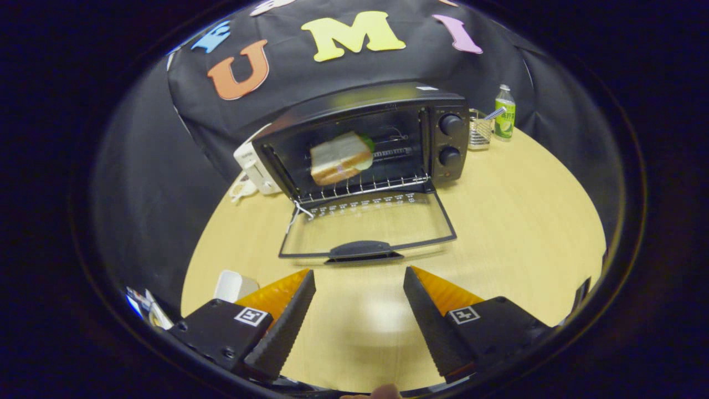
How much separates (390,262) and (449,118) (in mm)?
234

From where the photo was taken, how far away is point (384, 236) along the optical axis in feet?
0.84

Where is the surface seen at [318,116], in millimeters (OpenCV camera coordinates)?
(-52, -133, 201)

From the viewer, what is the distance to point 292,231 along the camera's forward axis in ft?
0.99

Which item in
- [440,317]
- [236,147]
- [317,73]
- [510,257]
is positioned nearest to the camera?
[440,317]

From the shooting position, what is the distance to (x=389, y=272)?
219mm

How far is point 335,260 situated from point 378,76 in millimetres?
630

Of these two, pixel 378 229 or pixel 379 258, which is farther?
pixel 378 229

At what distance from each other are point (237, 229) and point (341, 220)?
0.27 meters

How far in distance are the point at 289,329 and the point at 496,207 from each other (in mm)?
325

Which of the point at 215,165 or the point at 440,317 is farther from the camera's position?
the point at 215,165

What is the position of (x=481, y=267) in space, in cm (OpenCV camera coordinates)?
(15.7, 8.9, 18.3)

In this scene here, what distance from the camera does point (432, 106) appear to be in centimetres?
18.2

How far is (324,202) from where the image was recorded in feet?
1.06

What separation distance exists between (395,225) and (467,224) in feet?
0.37

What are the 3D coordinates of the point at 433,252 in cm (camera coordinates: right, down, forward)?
(10.0, 7.0, 22.1)

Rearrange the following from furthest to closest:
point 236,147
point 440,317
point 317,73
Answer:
point 236,147, point 317,73, point 440,317

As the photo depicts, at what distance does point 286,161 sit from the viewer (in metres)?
0.26

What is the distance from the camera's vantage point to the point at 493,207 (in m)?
0.24

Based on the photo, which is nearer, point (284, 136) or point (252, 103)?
point (284, 136)

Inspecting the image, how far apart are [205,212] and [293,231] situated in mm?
702

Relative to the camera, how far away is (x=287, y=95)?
0.48m

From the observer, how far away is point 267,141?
0.22 meters
